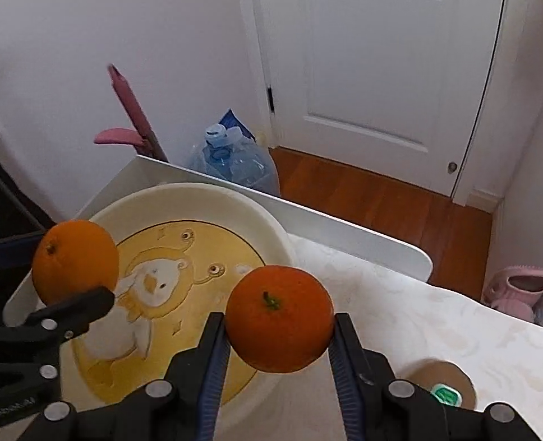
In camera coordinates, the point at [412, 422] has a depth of 0.058 m.
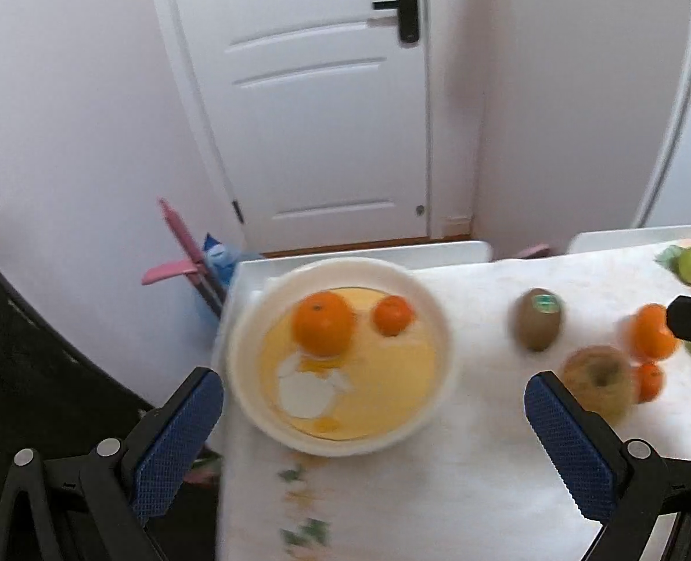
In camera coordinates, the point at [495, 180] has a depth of 1.043 m.
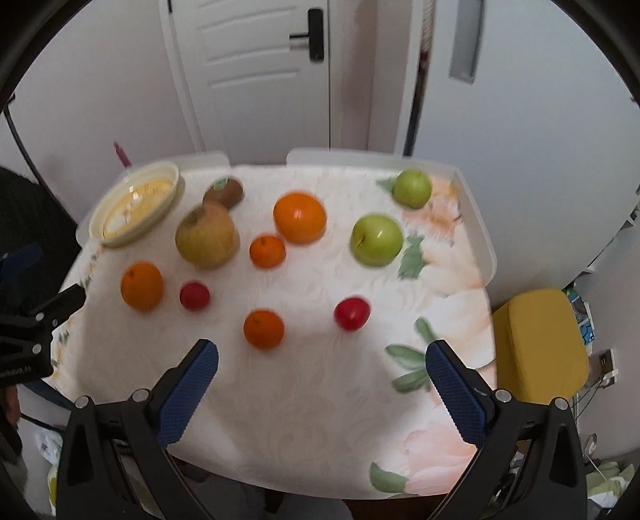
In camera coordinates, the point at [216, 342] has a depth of 0.215 m.
